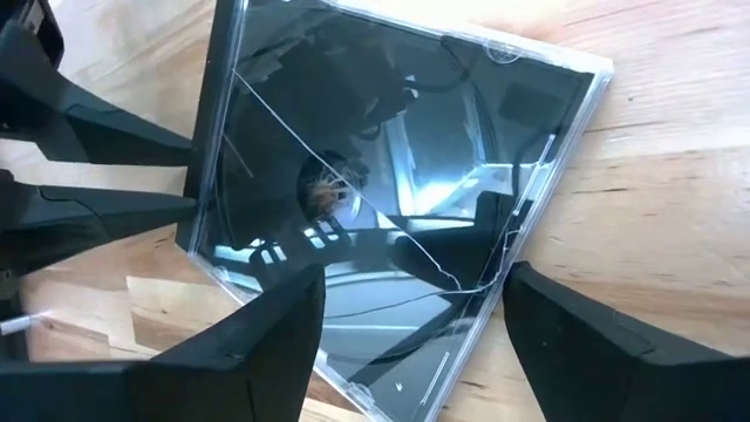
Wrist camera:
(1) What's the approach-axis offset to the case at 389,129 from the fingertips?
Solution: 0.6 inches
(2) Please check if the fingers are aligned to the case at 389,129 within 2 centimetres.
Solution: no
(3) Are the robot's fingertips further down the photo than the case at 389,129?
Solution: yes
